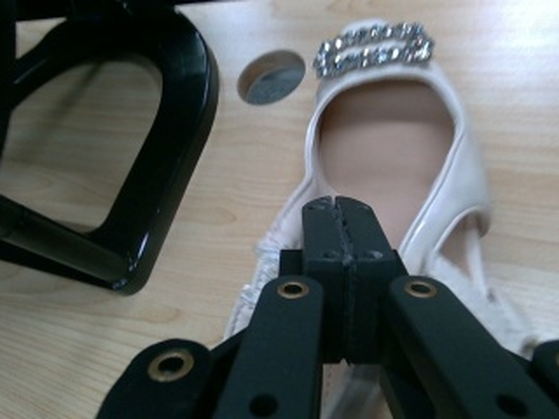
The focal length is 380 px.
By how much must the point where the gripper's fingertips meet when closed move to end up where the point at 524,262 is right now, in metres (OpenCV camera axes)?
(0.088, 0.016, 0.043)

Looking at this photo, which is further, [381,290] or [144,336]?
[144,336]

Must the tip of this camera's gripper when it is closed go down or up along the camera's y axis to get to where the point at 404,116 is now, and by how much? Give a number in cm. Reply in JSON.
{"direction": "up", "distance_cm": 5.3}

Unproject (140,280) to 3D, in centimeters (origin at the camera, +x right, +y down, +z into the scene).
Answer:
(-7.7, 3.9, 21.6)

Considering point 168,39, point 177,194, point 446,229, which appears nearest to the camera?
point 446,229

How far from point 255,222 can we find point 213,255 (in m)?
0.029

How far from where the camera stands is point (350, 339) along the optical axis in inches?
3.31

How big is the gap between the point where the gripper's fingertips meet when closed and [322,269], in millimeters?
29

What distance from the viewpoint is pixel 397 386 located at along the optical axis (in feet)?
0.229

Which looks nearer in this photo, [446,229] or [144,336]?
[446,229]

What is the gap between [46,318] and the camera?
0.772 feet

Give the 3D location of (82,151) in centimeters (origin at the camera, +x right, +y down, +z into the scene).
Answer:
(-14.9, -4.5, 29.7)

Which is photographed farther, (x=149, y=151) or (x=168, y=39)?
(x=168, y=39)

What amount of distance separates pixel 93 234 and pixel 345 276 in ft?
0.647

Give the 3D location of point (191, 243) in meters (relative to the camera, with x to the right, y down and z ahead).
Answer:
(-0.050, 0.020, 0.221)

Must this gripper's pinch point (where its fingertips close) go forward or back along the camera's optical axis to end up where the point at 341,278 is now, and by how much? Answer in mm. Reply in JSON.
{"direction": "back", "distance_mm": 28}

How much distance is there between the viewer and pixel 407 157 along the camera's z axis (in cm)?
18.5

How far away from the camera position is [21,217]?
16.2cm

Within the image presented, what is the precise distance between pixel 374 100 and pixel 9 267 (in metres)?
0.262

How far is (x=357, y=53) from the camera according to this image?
0.185m

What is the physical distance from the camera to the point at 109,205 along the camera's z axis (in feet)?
0.853

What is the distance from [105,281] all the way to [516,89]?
243mm

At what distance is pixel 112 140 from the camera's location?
29.0 cm

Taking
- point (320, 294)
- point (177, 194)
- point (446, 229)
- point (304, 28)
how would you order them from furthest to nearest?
1. point (304, 28)
2. point (177, 194)
3. point (446, 229)
4. point (320, 294)

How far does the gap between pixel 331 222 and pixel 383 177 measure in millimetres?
90

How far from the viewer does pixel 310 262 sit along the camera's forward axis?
0.084 m

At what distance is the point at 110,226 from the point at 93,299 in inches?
1.73
